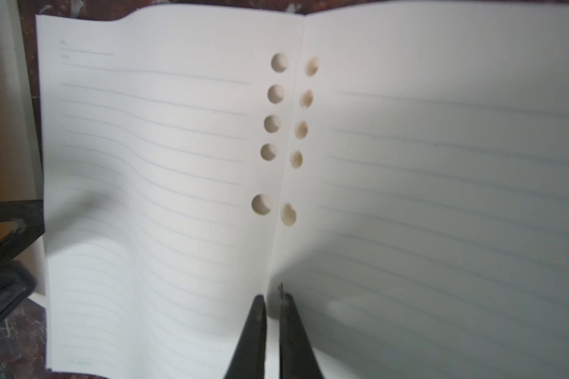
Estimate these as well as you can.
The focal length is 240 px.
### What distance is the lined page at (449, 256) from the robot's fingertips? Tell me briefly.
My estimate: 2.5 inches.

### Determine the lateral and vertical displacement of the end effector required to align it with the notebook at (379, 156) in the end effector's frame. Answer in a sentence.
To center the notebook at (379, 156) on the tool axis, the gripper moves 1.3 inches right and 2.3 inches up.

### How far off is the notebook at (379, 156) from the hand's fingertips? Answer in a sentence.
The fingertips are 2.6 inches from the notebook at (379, 156).

